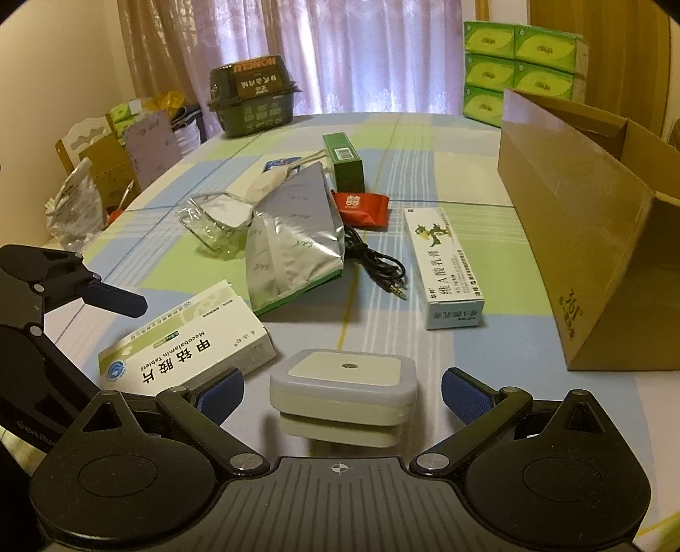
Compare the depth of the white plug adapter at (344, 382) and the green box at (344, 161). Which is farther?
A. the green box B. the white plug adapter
A
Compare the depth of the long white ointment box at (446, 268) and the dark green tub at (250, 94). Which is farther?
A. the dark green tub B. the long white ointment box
A
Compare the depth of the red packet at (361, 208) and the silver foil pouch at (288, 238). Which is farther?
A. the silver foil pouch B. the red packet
B
